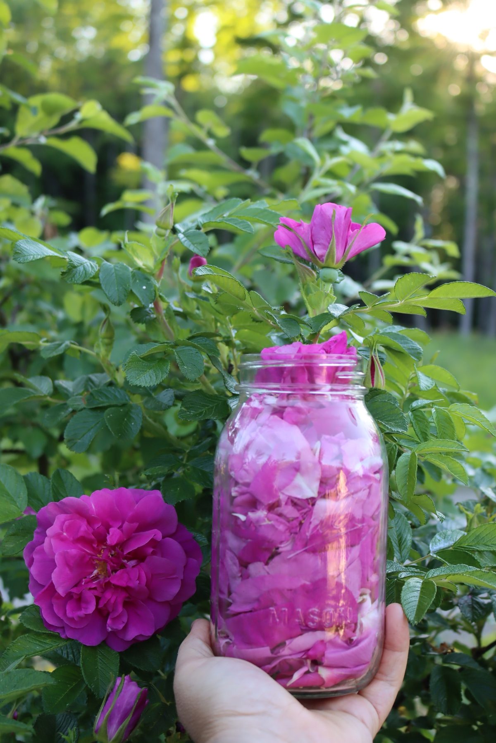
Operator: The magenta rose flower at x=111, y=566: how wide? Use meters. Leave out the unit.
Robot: 0.088
